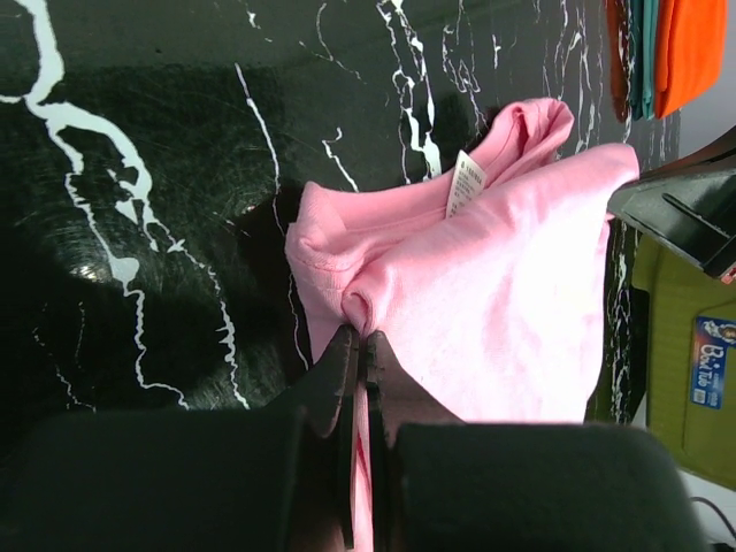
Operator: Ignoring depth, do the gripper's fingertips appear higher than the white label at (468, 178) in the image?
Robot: No.
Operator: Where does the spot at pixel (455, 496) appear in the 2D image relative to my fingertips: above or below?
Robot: Below.
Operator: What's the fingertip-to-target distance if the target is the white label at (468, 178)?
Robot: About 0.107 m.
